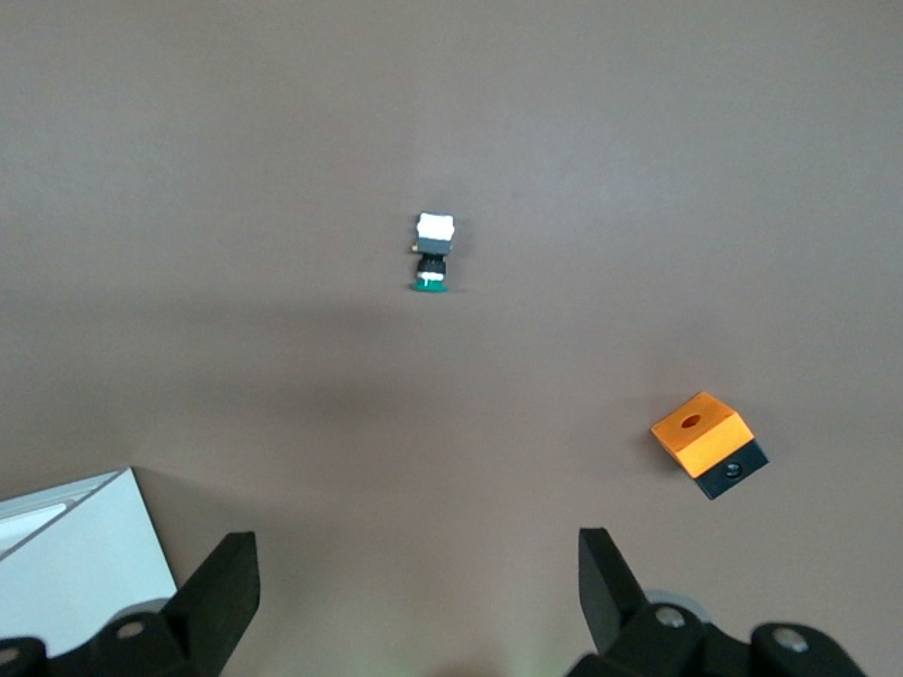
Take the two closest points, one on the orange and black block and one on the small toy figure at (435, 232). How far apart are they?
Approximately 26.7 cm
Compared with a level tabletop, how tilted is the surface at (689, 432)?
Approximately 89°
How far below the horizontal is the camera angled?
Approximately 79°
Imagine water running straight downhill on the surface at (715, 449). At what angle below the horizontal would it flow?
Approximately 1°
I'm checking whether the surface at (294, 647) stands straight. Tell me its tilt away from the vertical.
Approximately 90°
